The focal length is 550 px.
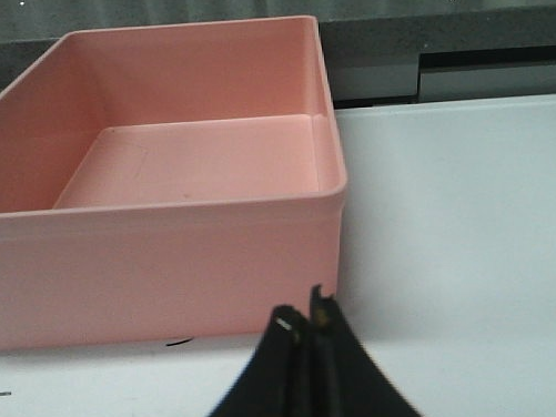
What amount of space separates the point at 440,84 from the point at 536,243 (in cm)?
25.2

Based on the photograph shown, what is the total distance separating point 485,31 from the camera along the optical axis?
524 mm

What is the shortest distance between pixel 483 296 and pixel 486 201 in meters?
0.109

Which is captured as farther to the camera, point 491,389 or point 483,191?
point 483,191

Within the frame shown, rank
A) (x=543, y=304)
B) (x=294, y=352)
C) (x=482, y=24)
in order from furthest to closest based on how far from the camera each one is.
(x=482, y=24), (x=543, y=304), (x=294, y=352)

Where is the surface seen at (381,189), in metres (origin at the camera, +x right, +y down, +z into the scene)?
(0.086, -0.016, 0.450)

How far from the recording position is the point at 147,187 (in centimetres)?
47.5

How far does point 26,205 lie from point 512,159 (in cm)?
39.7

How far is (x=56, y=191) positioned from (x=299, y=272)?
26.4 cm

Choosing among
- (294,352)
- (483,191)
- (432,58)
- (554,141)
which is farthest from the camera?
(432,58)

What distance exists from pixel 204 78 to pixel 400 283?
0.996ft

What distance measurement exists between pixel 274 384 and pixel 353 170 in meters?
0.407

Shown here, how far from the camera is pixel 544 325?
1.037 feet

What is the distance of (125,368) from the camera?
0.317 metres

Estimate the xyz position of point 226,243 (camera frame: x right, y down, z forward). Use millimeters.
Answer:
(-26, 18, 281)

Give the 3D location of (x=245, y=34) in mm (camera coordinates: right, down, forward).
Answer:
(-31, -167, 523)

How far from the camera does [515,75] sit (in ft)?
1.857

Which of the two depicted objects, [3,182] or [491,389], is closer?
[491,389]

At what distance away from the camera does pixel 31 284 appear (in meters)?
0.298

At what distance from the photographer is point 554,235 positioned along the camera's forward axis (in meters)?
0.381

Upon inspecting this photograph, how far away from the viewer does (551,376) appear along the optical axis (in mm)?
287

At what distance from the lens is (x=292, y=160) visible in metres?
0.496

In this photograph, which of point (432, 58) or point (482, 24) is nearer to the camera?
point (482, 24)
